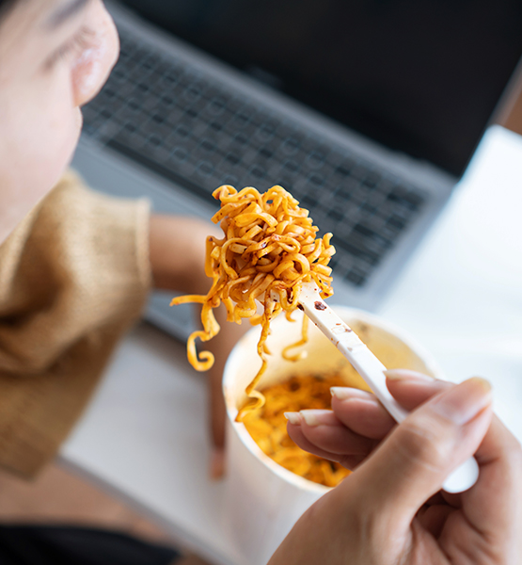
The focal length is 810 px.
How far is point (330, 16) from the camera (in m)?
0.52
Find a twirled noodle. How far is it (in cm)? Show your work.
Pixel: (258, 267)
Edges: (239, 418), (282, 188)
Size in pixels = sqrt((282 - 239)^2 + (418 - 188)^2) = 234 px
Real size: about 9.4 cm
Distance = focal length * real size / size in pixels = 810 * 9.4 / 234 = 32.5 cm
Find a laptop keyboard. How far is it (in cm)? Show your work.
Pixel: (247, 152)
Edges: (106, 84), (405, 228)
Size in pixels = sqrt((405 - 106)^2 + (228 - 84)^2) = 332 px
Real size: about 22.9 cm
Distance = focal length * real size / size in pixels = 810 * 22.9 / 332 = 55.9 cm
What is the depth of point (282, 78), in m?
0.58
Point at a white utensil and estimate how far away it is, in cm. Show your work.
Pixel: (372, 373)
Edges: (301, 290), (468, 488)
Size in pixels = sqrt((468 - 301)^2 + (488 - 290)^2) = 259 px
Real size: about 9.7 cm
Distance = focal length * real size / size in pixels = 810 * 9.7 / 259 = 30.3 cm
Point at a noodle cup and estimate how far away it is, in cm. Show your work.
Pixel: (245, 460)
Edges: (230, 536), (353, 310)
Size in pixels = sqrt((353 - 230)^2 + (536 - 310)^2) = 257 px
Real size: about 12.5 cm
Distance = focal length * real size / size in pixels = 810 * 12.5 / 257 = 39.4 cm
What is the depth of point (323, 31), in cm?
53.0
